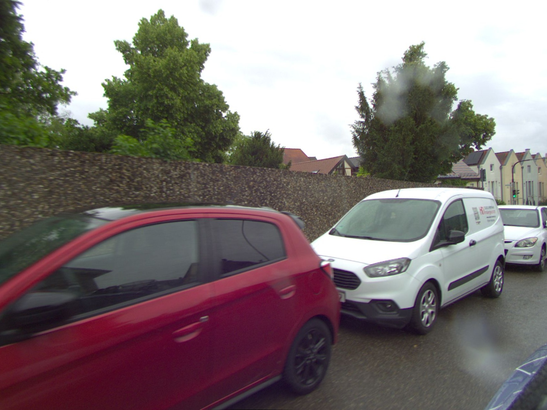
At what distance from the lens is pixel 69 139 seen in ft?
51.2

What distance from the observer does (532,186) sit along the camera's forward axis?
203 ft

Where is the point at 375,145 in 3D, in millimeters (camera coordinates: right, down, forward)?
(4925, -2793, 16770)

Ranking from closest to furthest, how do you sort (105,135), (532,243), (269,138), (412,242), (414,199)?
(412,242) → (414,199) → (532,243) → (105,135) → (269,138)

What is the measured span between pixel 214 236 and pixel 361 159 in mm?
15115

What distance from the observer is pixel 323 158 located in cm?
3864

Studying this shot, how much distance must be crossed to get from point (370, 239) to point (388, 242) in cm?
23

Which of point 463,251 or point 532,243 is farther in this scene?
point 532,243

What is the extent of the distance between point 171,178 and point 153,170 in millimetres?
360

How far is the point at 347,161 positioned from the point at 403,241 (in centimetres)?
3315

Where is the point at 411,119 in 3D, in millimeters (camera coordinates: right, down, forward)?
(6212, -3712, 15666)

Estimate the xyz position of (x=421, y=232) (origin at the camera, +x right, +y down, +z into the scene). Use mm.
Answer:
(1848, 334, 4375)

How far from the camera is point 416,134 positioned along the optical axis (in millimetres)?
15940

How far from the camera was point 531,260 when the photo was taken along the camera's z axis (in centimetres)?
777

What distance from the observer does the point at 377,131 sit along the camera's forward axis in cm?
1640

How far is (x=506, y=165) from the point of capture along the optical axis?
58.1 m

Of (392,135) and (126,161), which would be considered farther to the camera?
(392,135)

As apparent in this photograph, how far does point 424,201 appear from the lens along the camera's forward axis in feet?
16.0

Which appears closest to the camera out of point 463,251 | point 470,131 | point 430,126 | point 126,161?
point 463,251

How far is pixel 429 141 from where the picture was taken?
1562 cm

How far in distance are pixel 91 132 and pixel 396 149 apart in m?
14.2

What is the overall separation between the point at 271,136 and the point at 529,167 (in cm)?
5352

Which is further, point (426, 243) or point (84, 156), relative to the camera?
point (84, 156)
